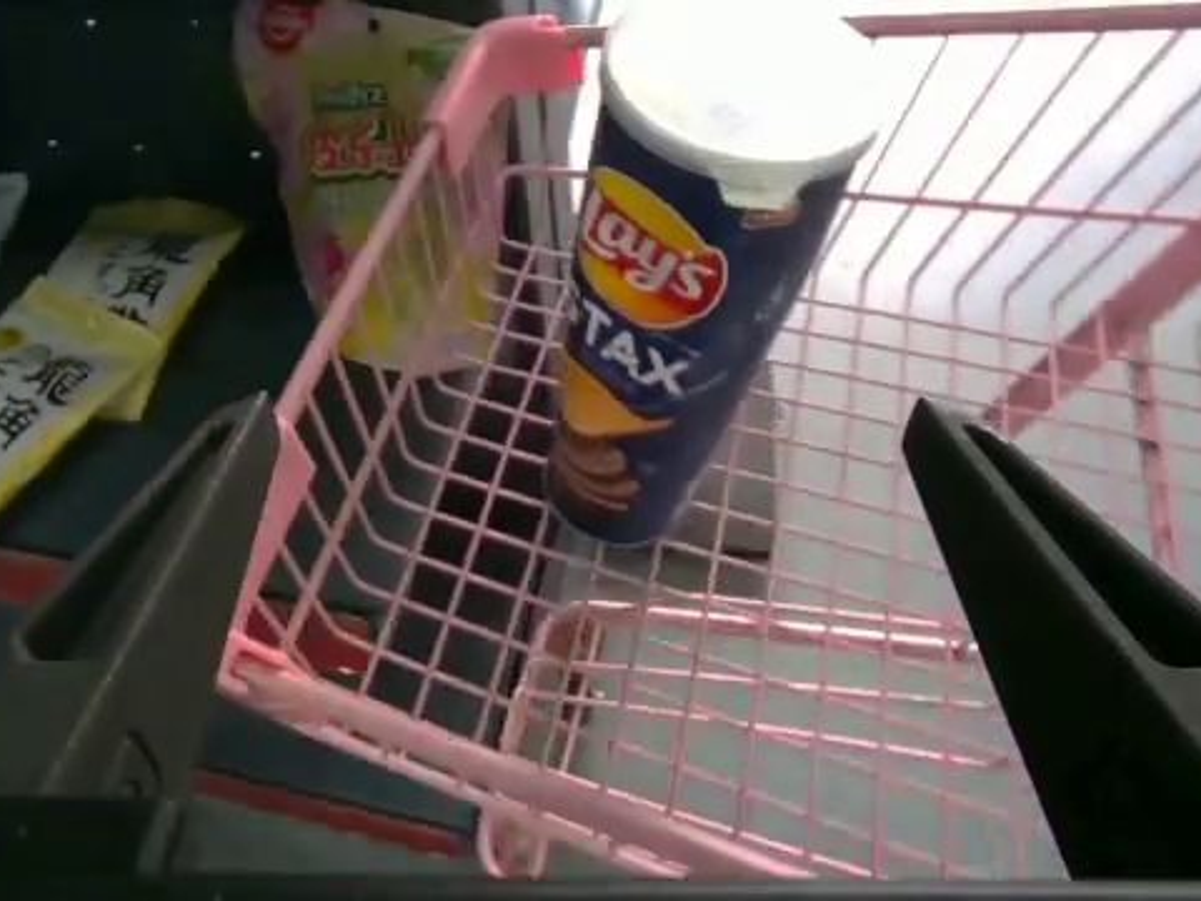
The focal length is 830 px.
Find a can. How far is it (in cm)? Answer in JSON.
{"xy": [731, 133], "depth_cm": 18.6}
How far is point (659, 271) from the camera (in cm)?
22.3
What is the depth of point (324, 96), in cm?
45.2
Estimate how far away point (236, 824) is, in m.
0.855
